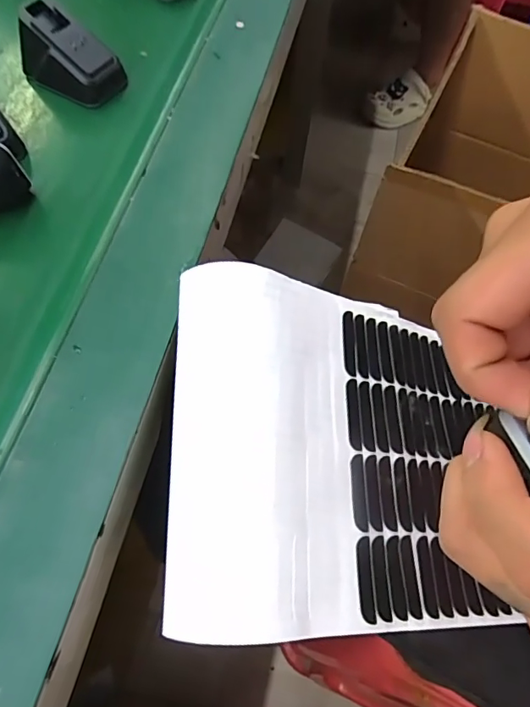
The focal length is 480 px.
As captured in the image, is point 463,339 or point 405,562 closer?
point 463,339

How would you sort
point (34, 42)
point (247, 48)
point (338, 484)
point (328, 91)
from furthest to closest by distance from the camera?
point (328, 91) → point (247, 48) → point (34, 42) → point (338, 484)

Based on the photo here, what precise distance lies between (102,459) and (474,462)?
161mm

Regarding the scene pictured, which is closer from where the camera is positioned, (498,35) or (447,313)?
(447,313)

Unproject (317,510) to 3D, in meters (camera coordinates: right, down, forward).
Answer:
(0.024, 0.072, 0.215)

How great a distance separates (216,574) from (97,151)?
29.5cm

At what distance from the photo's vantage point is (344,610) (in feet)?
0.68

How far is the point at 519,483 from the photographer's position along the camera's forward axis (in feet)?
0.44

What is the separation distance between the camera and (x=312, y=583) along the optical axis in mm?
204

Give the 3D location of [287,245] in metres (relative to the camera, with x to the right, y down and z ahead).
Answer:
(0.054, -0.259, 1.170)

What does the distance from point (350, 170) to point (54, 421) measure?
1278 mm

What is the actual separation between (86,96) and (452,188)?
0.39 metres

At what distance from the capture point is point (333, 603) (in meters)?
0.21

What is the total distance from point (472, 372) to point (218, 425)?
0.365 feet

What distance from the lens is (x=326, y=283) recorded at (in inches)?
47.64

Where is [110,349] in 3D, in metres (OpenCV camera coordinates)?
(-0.080, -0.002, 0.245)

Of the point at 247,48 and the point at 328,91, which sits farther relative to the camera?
the point at 328,91

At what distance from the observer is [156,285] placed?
269 millimetres

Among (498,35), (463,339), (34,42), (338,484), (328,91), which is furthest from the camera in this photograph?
(328,91)

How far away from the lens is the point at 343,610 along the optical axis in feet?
0.68

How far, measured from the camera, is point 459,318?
0.15m

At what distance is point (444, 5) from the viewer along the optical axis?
125.3 centimetres

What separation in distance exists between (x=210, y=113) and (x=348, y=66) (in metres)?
1.37
